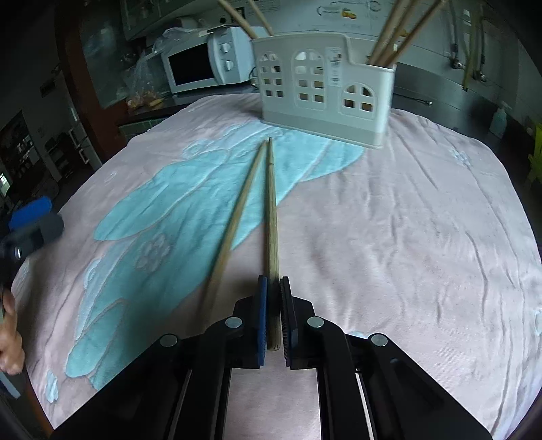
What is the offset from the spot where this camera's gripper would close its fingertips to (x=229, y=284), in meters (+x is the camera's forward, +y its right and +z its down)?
(0.006, -0.029, 0.000)

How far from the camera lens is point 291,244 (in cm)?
15.0

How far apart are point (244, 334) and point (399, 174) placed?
0.21 metres

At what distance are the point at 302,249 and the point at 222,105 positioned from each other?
425 millimetres

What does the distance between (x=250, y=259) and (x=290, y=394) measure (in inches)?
3.71

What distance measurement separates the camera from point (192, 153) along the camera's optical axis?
0.26 meters

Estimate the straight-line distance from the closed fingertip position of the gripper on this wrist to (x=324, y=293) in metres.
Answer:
0.03

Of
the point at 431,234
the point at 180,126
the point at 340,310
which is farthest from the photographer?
the point at 180,126

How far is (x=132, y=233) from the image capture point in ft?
0.59

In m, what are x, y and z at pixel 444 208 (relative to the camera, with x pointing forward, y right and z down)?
(0.151, 0.172, -0.021)

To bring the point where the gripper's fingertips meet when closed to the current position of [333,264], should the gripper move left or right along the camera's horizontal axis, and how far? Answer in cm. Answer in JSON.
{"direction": "right", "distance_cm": 4.1}

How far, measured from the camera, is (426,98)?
1.733ft

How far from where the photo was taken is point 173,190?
21.3 centimetres

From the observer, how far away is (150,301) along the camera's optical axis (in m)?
0.13

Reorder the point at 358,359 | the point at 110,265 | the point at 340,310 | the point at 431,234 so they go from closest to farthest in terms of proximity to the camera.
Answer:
1. the point at 358,359
2. the point at 340,310
3. the point at 431,234
4. the point at 110,265

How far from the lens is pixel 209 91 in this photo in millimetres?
651

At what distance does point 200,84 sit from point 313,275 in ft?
2.99

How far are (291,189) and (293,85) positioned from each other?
155mm

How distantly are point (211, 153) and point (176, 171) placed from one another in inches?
2.05

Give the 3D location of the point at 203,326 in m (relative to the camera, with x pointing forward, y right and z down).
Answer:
(0.118, -0.042, 0.061)

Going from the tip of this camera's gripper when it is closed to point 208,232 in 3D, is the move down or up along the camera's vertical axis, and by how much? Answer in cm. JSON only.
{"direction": "up", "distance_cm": 3.5}

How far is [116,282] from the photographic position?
145mm

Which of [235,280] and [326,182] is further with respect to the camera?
[326,182]

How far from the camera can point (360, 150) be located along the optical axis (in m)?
0.23

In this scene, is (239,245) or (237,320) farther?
(239,245)

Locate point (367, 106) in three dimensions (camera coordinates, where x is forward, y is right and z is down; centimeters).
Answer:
(19.3, 11.4, -14.5)

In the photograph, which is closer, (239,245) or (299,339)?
(299,339)
